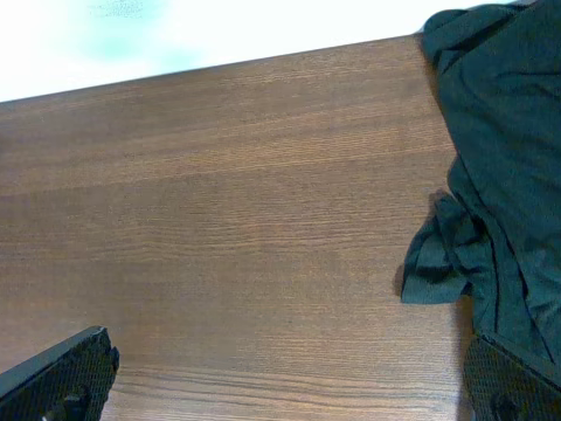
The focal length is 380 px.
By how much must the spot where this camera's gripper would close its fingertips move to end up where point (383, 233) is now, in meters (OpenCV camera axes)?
(0.114, -0.009, 0.327)

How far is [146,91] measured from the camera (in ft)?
1.739

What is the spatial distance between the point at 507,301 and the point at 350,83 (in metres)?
0.294

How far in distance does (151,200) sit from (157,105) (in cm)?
13.2

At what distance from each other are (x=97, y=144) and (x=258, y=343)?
1.153 feet

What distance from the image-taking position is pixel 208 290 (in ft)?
1.513

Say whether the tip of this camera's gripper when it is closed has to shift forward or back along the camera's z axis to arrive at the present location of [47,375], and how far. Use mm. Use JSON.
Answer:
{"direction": "back", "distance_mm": 24}

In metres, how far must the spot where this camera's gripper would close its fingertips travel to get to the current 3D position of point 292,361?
0.356

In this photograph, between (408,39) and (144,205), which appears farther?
(144,205)

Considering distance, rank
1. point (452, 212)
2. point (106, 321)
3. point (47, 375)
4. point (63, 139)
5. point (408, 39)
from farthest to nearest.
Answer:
point (63, 139)
point (106, 321)
point (408, 39)
point (452, 212)
point (47, 375)

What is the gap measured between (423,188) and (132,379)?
41.4 cm

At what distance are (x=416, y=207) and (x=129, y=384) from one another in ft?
1.322

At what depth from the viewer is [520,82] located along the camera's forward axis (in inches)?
15.06

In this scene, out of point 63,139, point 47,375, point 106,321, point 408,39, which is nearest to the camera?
point 47,375

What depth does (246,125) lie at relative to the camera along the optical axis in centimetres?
48.4

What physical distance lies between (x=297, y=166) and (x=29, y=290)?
40.4 cm

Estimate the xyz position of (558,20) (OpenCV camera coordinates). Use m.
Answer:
(0.281, -0.193, 0.373)

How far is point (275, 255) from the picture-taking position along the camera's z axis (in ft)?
1.468

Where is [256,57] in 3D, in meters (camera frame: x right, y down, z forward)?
(-0.031, -0.200, 0.496)

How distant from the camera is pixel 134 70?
20.44 inches

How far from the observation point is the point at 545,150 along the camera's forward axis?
378mm

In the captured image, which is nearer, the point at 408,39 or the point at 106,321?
the point at 408,39

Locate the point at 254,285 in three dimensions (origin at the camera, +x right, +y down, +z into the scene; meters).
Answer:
(-0.031, 0.089, 0.448)

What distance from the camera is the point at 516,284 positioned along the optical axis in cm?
35.6

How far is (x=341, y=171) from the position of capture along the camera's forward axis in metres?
0.444

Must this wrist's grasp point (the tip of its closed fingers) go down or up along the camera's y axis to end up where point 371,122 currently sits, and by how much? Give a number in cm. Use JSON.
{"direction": "up", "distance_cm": 13.9}
